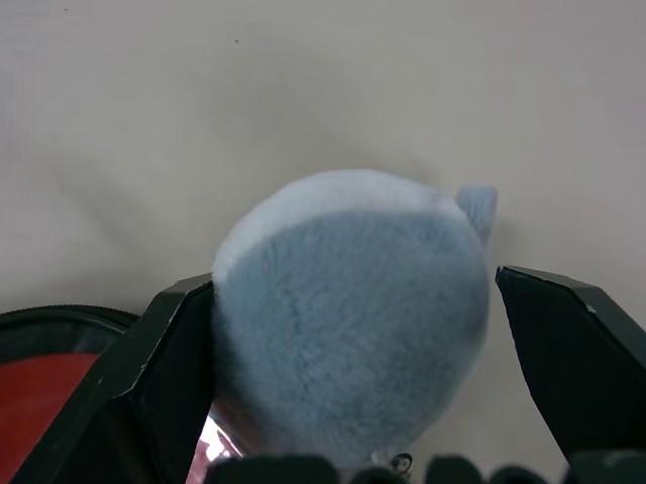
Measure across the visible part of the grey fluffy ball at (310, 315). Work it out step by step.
Physical span ≈ 5.8 cm
Edge pixels: (214, 308), (486, 329)
Apparent span = √((486 − 214)² + (329 − 308)²) = 273 px
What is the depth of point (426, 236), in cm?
8.4
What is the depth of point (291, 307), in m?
0.08
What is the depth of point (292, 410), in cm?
7.6
